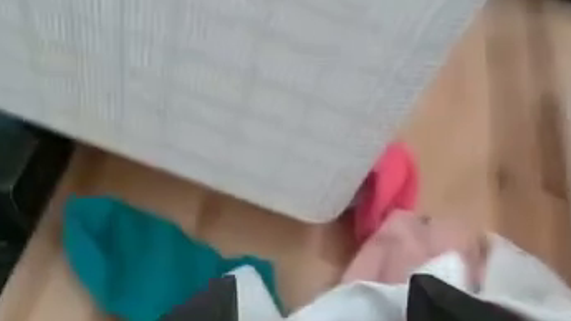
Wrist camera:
**How far does the blue garment at (x=141, y=265) sit to either side of the jaws, in mm?**
88 mm to the left

**How far forward of the tool tip is the blue garment at (x=141, y=265), along the tool axis, in mm?**
~196 mm

